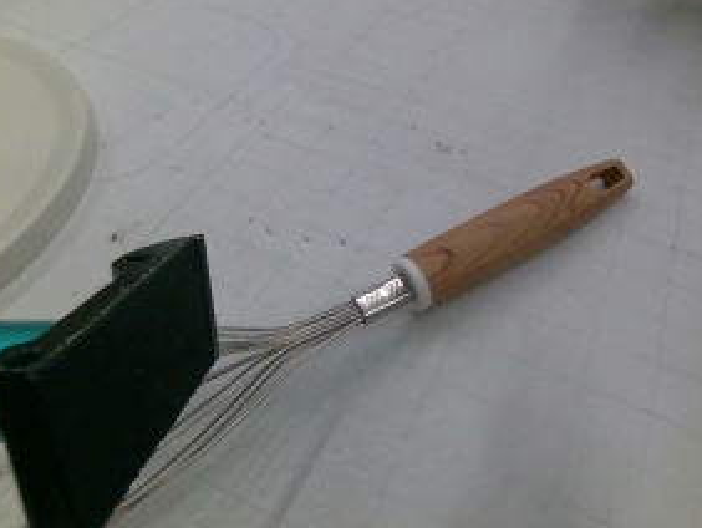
1. Suppose a robot must pull the handle located at (516, 230), not push it, so it ends up further off-centre in the image. Which side of the handle located at (516, 230) should the gripper hold, right or left?
right
2. Between saying the handle located at (516, 230) is on the photo's right and saying it is on the photo's left, which is accurate, the first or the second?
the first
